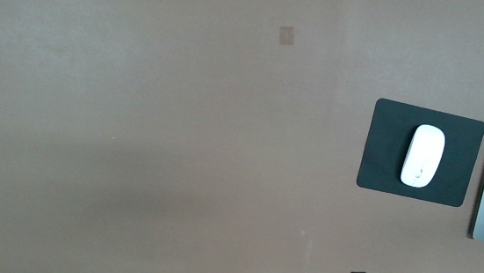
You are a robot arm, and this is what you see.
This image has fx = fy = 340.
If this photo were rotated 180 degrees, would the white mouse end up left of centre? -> yes
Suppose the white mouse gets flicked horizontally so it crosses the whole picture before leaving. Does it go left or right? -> left
